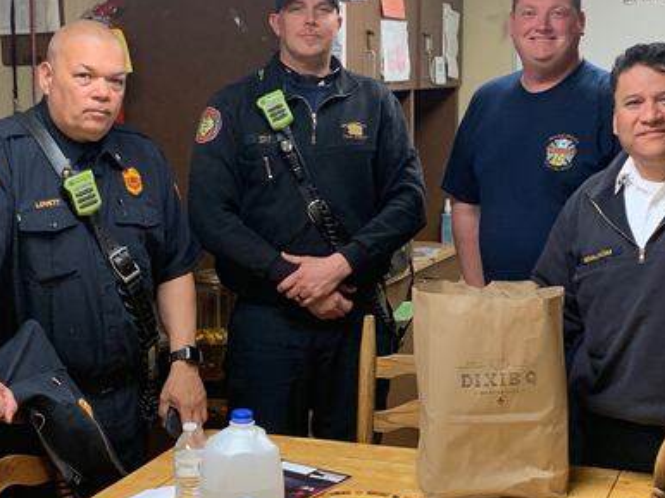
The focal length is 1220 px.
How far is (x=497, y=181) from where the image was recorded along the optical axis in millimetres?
3030

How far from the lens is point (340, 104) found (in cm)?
306

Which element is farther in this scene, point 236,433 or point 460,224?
point 460,224

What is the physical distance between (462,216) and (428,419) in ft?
4.01

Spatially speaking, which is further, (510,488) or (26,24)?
(26,24)

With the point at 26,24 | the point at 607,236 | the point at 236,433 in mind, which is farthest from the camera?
the point at 26,24

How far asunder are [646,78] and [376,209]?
1068 millimetres

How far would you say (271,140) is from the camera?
300 centimetres

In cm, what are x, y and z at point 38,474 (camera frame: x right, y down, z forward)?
(-54, 41, 226)

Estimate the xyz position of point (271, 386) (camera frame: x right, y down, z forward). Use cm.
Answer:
(-15, 34, 300)

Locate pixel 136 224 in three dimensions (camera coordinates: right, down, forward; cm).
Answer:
(-42, -5, 265)

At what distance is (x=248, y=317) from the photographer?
3034 mm

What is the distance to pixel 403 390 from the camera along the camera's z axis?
407 centimetres

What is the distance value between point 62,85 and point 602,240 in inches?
45.8

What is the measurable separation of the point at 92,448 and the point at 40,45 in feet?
5.90

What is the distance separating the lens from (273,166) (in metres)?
2.99

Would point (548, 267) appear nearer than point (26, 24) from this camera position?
Yes

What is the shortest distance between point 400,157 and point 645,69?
100 cm

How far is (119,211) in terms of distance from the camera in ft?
8.63

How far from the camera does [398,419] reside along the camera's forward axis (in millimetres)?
2543

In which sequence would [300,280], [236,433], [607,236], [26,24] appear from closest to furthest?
[236,433] → [607,236] → [300,280] → [26,24]

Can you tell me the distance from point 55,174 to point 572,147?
1222 mm

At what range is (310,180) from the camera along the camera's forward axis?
3.00 metres
